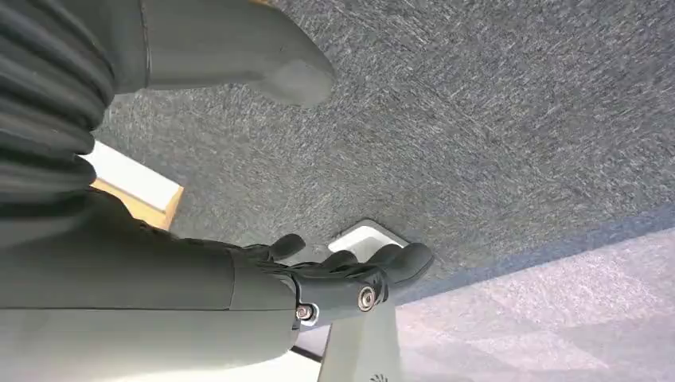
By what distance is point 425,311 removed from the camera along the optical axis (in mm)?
1659

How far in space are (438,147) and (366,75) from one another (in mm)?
265

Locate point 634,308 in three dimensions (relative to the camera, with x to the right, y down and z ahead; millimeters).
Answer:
(1031, 399, 1184)

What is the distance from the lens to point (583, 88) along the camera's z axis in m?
0.678

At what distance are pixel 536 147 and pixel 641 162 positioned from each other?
221mm

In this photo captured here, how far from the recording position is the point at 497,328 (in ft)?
5.253

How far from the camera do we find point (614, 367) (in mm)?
1568

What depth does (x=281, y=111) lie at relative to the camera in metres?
0.936

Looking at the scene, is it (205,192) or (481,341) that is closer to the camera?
(205,192)

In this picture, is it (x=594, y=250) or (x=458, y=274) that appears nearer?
(x=594, y=250)

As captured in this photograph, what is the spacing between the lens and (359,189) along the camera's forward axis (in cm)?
109.9

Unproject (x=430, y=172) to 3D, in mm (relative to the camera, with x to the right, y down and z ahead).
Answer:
(257, -59, 959)

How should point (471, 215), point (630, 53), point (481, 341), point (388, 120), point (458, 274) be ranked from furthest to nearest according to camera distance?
point (481, 341), point (458, 274), point (471, 215), point (388, 120), point (630, 53)

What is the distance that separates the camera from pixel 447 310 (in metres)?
1.591

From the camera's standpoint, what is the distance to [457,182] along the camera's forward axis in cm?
96.1

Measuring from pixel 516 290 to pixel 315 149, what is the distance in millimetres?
943

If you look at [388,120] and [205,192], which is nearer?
[388,120]

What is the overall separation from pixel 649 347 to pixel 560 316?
360 mm

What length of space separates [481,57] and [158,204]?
4.375ft

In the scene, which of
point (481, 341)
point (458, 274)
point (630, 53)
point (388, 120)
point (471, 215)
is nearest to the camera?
point (630, 53)

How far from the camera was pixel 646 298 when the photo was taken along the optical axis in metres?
1.120

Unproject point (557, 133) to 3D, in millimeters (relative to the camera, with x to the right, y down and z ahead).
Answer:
(491, -135, 765)

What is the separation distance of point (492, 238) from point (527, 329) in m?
0.715
